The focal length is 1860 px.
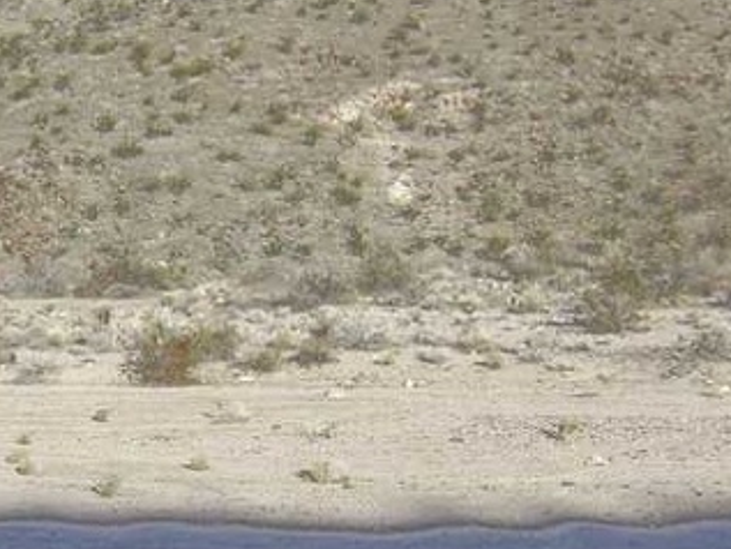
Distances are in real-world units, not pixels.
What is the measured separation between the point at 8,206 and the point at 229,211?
500 centimetres

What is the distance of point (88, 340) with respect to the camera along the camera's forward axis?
1177 inches

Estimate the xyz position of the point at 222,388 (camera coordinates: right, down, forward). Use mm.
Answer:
(-1925, 1534, 24916)

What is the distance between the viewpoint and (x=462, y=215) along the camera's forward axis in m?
41.1

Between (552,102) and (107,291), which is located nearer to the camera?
(107,291)

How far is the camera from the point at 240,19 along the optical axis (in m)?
52.5

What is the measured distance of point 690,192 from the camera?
138 ft

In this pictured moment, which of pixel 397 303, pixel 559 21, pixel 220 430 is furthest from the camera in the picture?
pixel 559 21

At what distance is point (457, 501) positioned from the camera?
17.5m

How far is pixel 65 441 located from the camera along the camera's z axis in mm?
20865

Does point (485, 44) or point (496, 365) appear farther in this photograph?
point (485, 44)

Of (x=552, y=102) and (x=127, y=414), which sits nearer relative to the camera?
(x=127, y=414)

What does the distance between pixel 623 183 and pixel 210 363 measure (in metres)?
18.1

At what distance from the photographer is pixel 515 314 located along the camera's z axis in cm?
3260

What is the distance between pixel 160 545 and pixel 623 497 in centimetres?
451

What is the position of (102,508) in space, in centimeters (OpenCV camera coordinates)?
(-248, 221, 1739)

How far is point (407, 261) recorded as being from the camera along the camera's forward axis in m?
38.0

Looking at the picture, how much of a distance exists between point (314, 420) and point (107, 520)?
213 inches

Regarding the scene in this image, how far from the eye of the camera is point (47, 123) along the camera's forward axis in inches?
1808

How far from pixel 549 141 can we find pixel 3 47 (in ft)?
54.9

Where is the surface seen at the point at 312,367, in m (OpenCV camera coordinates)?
(-0.77, 1.35, 26.80)

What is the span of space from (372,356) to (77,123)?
2002 centimetres

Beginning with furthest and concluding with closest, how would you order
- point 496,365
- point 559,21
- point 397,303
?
point 559,21 > point 397,303 > point 496,365
